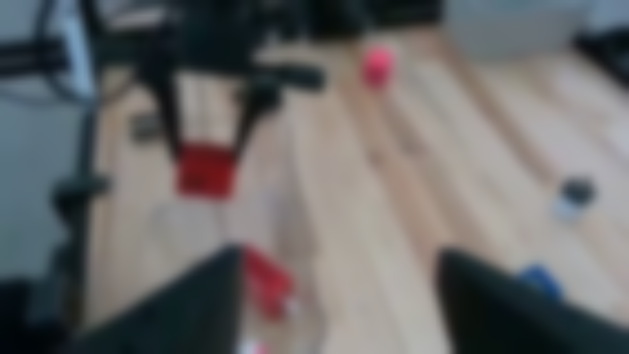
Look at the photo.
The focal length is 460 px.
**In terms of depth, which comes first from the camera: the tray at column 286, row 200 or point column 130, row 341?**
point column 130, row 341

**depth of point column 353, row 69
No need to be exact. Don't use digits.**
seventy centimetres

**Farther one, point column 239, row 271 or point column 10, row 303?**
point column 10, row 303

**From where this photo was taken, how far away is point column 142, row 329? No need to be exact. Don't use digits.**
six centimetres

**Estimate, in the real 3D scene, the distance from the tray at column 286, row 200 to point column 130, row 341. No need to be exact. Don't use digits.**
forty-six centimetres

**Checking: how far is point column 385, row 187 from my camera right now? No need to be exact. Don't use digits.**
fifty-four centimetres

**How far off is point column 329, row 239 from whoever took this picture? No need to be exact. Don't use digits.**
forty-eight centimetres

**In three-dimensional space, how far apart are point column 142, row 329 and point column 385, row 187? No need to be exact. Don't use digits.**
forty-eight centimetres

